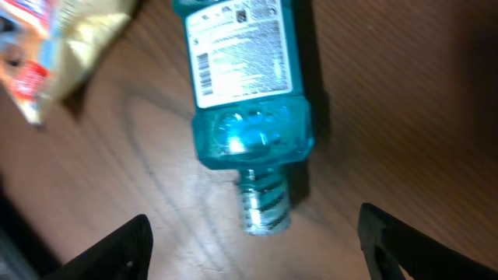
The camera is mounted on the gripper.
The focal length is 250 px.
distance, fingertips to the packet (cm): 19.8
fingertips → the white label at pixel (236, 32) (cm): 9.5
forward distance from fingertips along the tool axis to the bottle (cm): 4.9
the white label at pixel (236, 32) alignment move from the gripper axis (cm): 0.6 left, then 6.7 up
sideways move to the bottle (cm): 0.3 right
